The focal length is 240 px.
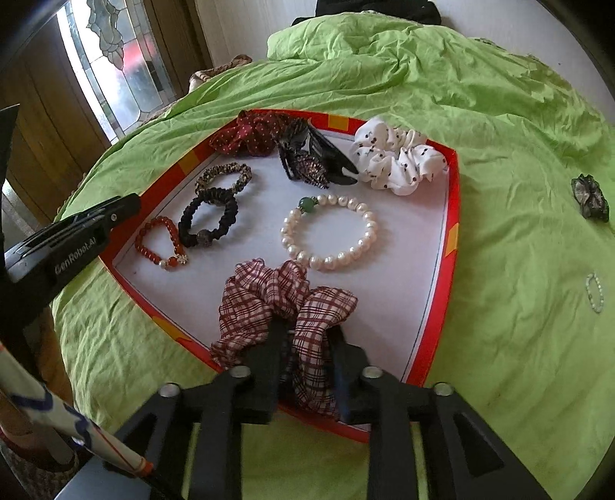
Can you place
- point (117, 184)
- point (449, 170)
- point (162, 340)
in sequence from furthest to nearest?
1. point (117, 184)
2. point (449, 170)
3. point (162, 340)

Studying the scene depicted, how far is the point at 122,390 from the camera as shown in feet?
0.384

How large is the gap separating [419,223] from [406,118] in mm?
219

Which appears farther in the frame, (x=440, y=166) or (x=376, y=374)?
(x=440, y=166)

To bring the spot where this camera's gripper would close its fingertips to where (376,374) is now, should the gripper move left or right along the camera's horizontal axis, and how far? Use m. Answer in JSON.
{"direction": "right", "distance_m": 0.025}

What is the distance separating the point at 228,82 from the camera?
38.9 cm

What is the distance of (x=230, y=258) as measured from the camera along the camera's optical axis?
0.554 ft

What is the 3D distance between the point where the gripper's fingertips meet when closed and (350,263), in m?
0.057

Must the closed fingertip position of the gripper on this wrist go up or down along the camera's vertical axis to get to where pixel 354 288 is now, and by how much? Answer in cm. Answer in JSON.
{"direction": "up", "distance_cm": 2.2}

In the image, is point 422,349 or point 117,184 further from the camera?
point 117,184

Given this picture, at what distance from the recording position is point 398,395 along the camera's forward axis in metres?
0.063

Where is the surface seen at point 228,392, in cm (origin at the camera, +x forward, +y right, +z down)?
(6.5, -2.4, 4.0)

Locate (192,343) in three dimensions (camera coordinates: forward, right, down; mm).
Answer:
(123, -65, 46)

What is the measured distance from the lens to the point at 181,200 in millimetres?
210

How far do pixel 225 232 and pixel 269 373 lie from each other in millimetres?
124

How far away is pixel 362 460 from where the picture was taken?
93 mm

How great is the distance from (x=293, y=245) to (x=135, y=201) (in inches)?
5.34

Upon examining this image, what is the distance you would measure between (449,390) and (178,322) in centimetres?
16.4

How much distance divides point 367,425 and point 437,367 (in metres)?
0.055

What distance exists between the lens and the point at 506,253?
14.6 cm

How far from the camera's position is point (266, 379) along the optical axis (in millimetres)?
75

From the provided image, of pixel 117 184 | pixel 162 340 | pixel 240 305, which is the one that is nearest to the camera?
pixel 240 305

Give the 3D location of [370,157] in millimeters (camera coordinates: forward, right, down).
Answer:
(182, 57, -93)

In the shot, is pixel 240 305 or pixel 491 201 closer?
pixel 240 305

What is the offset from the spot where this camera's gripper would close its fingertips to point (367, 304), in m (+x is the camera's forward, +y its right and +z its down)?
(0.014, 0.039, -0.013)

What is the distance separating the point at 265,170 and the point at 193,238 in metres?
0.099

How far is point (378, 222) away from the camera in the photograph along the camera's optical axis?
0.174 meters
